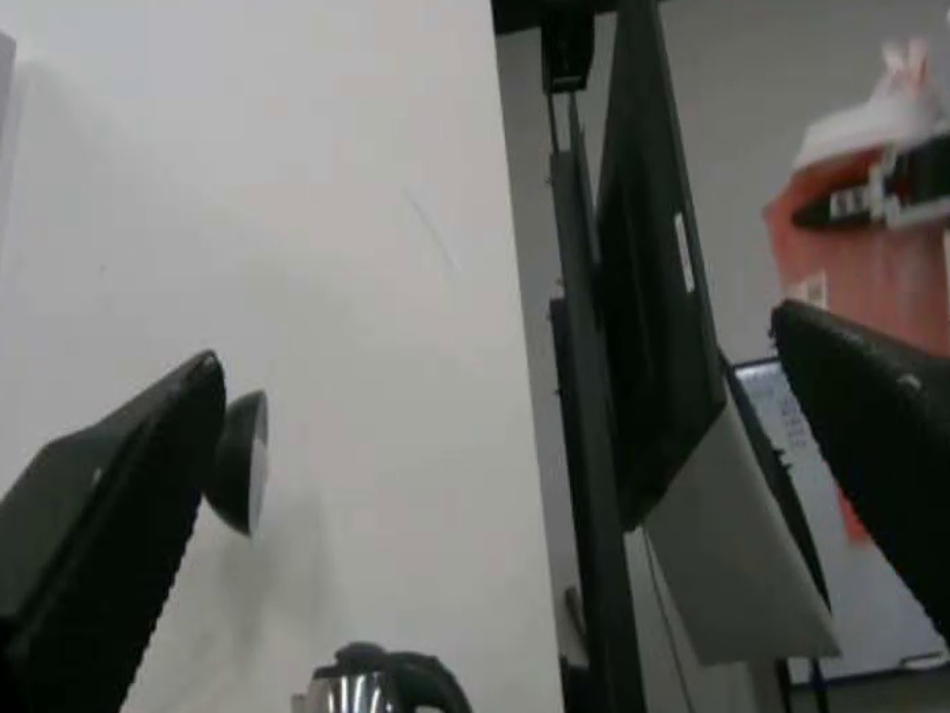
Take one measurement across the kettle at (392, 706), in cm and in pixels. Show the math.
Real span: about 19.1 cm
Edge pixels: (296, 706), (470, 706)
Span in the image = 470 - 296 = 174 px
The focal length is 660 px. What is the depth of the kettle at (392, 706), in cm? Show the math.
Distance = focal length * real span / span in the image = 660 * 19.1 / 174 = 72.4 cm
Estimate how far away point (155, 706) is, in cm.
85.6
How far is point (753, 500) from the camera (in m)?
1.65
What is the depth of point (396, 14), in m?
1.04
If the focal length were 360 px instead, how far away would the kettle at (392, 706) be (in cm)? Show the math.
Distance = focal length * real span / span in the image = 360 * 19.1 / 174 = 39.5 cm
